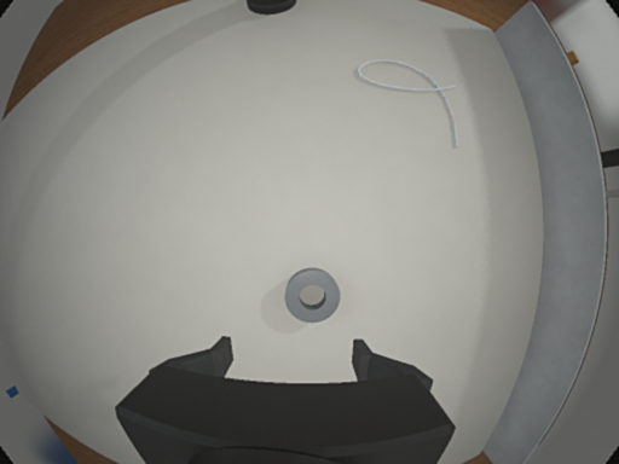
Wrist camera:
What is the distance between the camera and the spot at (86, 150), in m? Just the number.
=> 0.26
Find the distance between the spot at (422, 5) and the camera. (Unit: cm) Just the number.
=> 28
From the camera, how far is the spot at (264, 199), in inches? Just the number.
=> 11
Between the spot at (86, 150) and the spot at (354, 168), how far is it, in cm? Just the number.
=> 46
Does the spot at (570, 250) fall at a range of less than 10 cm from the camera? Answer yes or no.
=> no
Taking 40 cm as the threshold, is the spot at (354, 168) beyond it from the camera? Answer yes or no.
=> no
